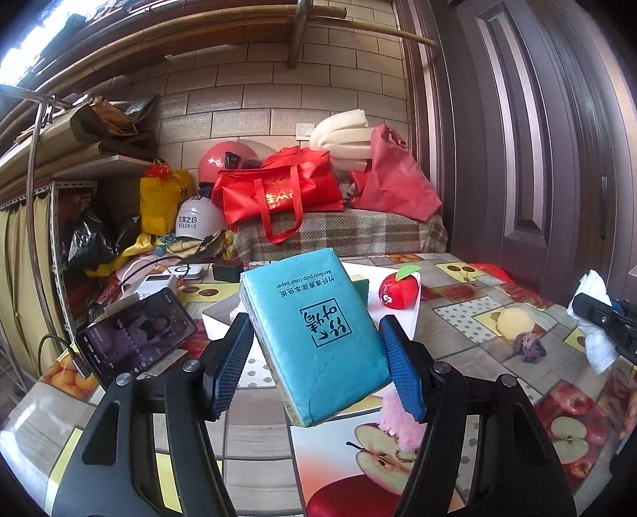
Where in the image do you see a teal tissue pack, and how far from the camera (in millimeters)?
(315, 334), 96 millimeters

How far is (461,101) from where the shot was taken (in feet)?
2.290

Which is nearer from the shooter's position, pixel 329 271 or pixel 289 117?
pixel 329 271

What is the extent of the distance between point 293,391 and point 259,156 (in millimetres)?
942

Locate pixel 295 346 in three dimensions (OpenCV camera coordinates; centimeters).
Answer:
(-0.8, 3.4, 9.2)

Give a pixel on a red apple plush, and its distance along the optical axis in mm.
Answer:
(400, 292), 367 mm

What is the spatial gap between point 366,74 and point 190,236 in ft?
3.714

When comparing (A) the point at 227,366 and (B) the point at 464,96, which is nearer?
(A) the point at 227,366

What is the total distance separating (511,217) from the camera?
681 millimetres

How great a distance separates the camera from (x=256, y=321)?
3.86 inches

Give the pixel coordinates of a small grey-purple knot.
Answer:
[530, 346]

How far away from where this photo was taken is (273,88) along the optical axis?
3.059 ft

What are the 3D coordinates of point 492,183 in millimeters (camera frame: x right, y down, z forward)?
(706, -307, 756)

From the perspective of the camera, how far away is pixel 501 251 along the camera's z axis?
746 mm

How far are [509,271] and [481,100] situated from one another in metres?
0.722

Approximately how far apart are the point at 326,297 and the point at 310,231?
0.678 metres

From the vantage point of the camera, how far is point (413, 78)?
0.841 m

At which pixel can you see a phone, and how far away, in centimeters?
(135, 338), 21.1 centimeters

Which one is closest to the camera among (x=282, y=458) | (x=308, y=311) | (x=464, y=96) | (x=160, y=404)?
(x=160, y=404)

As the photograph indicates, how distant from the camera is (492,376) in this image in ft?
0.693

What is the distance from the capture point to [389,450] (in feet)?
0.481
